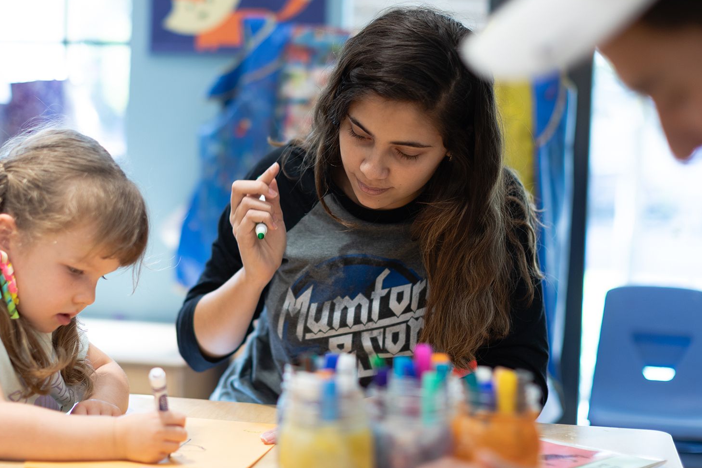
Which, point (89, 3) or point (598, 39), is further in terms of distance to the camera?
point (89, 3)

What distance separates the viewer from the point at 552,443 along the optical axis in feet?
3.90

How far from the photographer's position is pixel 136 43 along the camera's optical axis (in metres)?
2.75

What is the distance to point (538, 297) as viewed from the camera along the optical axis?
1.49 meters

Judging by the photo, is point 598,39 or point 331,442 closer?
point 598,39

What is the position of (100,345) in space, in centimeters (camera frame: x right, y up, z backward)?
(-71, -31, -234)

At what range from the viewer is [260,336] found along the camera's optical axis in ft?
5.15

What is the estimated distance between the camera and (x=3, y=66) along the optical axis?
9.34ft

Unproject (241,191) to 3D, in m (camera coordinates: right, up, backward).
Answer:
(-0.18, 0.07, -1.38)

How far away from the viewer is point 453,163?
144 cm

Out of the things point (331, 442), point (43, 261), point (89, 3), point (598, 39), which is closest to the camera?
point (598, 39)

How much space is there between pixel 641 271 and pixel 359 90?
1825 mm

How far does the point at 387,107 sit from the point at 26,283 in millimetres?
602

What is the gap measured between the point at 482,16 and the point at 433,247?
150 cm

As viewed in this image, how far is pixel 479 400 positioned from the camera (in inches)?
29.0

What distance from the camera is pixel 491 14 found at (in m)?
2.69

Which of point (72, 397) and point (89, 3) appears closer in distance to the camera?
point (72, 397)

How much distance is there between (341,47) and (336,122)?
14 centimetres

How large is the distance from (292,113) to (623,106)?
3.72ft

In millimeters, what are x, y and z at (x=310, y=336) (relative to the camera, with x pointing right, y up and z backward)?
(-69, -172, -1417)

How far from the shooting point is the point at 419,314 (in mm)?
1398

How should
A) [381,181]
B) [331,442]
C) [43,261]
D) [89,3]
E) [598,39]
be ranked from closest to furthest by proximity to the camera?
[598,39]
[331,442]
[43,261]
[381,181]
[89,3]

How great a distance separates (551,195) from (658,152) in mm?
608
